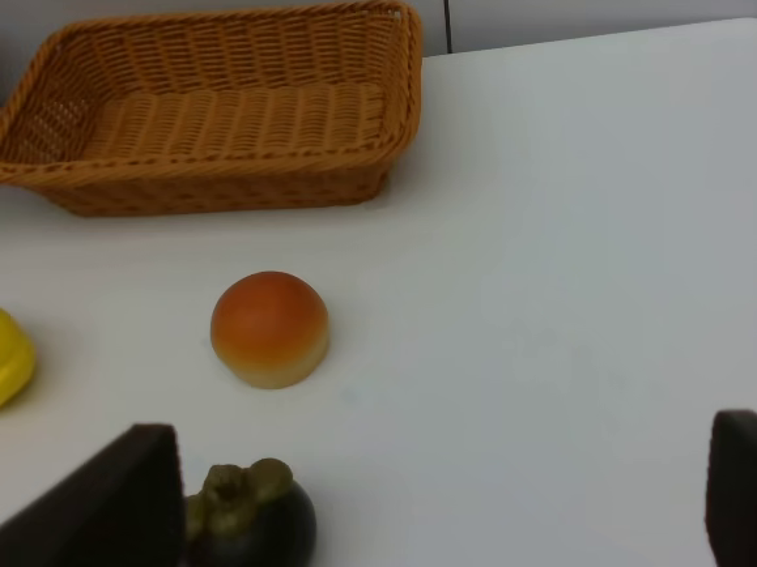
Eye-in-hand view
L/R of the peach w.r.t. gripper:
left
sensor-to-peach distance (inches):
16.8
